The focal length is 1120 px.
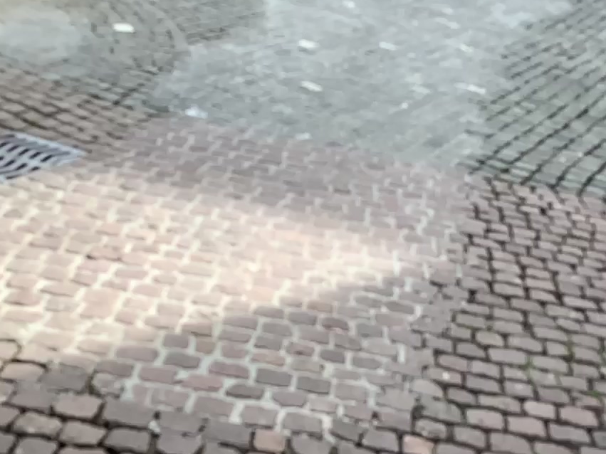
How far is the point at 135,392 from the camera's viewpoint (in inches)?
109

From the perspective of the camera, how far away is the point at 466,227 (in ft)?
14.4

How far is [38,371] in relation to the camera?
2797 mm

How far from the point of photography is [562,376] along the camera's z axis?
3.25 m

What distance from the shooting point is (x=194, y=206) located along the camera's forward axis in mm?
4136

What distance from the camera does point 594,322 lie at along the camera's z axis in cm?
366

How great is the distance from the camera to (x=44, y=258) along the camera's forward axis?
346 cm

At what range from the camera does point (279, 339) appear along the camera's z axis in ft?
10.5

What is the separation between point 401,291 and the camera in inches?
145
